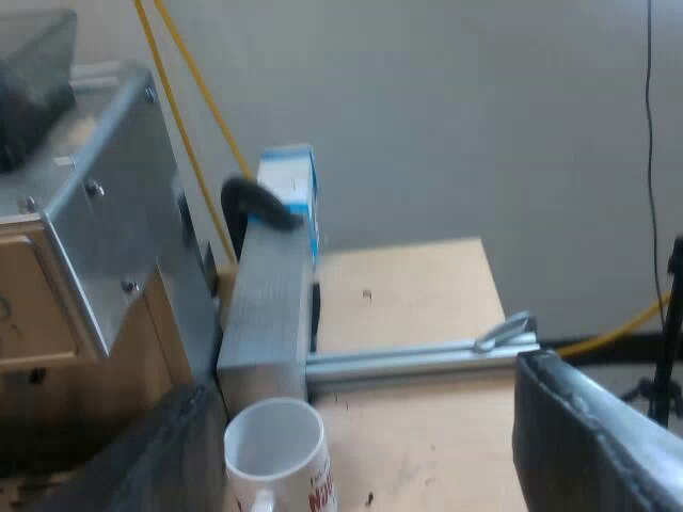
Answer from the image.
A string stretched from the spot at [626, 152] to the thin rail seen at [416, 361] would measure 3.3 ft.
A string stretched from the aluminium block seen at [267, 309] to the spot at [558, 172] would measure 3.3 ft.
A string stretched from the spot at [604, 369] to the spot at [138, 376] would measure 5.2 ft.
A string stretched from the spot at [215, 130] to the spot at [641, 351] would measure 4.3 ft.
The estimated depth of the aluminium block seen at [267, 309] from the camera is 2.2 ft.
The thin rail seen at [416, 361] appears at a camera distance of 2.2 ft.
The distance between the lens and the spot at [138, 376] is 1.8 ft.
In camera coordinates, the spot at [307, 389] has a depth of 2.2 ft.
